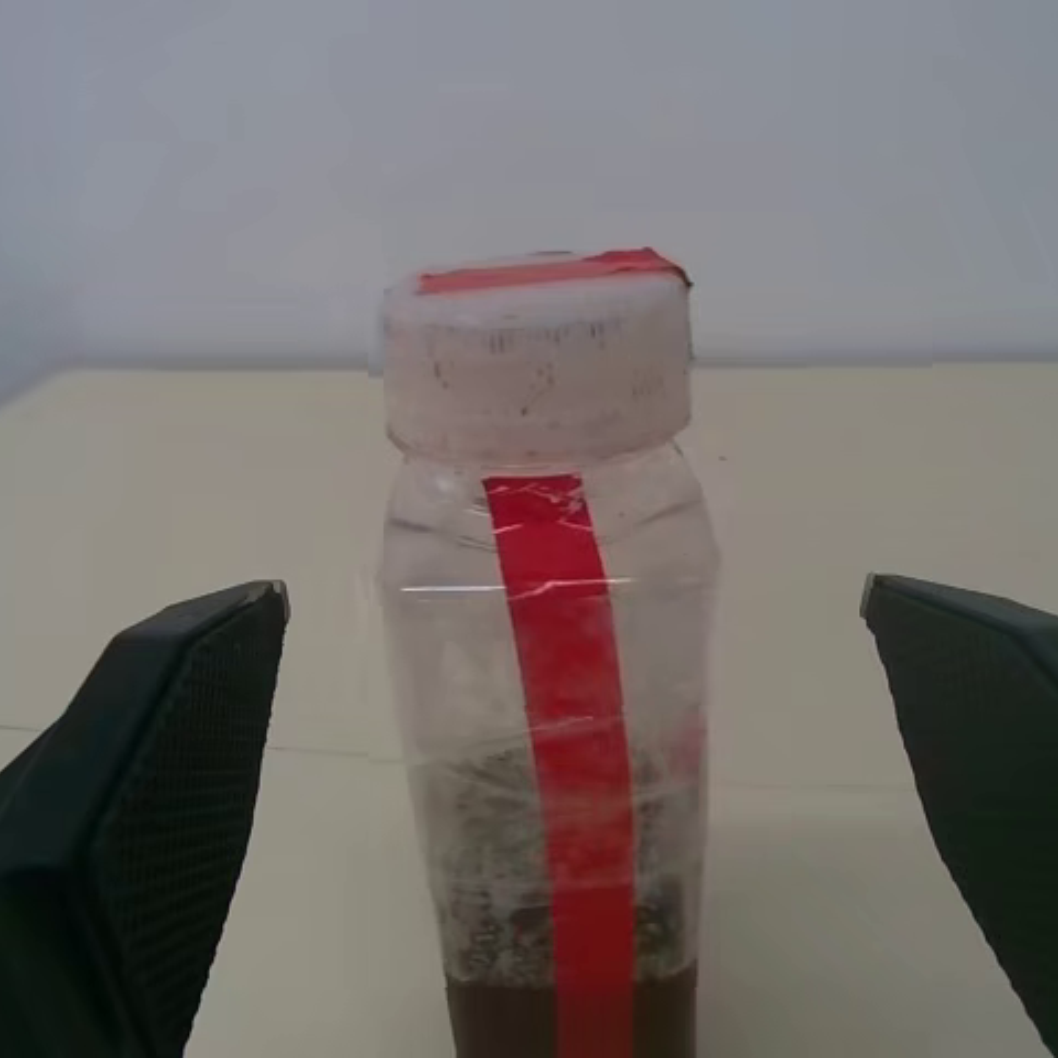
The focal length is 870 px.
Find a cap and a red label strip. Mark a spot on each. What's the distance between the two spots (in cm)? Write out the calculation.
Cap: at (545, 358), depth ≈ 9.0 cm
Red label strip: at (549, 563), depth ≈ 9.6 cm
Gap in the image plane ≈ 2.1 cm
Depth gap = 9.6 − 9.0 = 0.6 cm
Total distance = √(gap in the image plane² + depth gap²) = √(2.1² + 0.6²) = 2.2 cm
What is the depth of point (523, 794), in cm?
11.5
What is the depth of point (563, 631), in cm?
9.9
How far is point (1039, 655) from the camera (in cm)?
7.1
